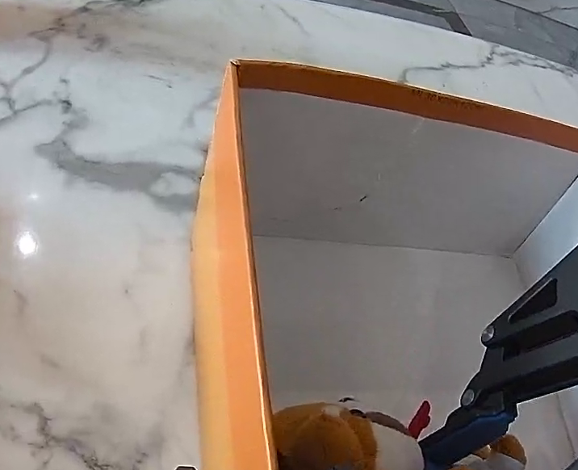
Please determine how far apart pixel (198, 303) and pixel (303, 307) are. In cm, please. 6.6
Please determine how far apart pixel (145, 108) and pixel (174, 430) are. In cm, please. 22.6
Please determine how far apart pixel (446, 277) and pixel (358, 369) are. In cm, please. 9.2
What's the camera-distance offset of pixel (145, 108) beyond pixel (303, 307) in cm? 7.5
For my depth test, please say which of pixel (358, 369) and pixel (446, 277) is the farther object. pixel (446, 277)
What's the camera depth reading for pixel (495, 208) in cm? 34.4
